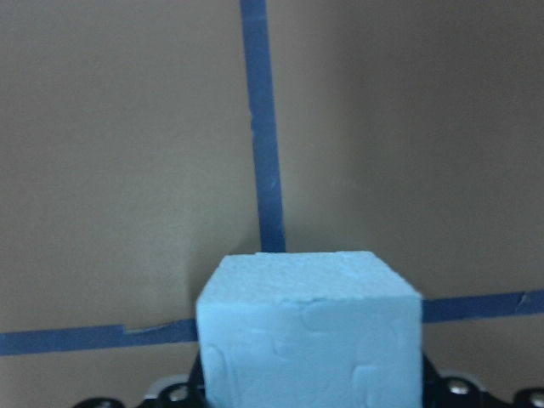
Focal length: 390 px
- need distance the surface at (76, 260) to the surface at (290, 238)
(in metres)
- 0.089 metres
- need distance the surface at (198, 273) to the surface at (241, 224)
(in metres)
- 0.027 metres
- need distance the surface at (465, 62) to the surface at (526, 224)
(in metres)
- 0.070 metres
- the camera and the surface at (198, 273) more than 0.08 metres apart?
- Yes
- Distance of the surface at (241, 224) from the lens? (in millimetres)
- 160 millimetres
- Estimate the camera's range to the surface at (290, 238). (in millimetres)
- 161 millimetres
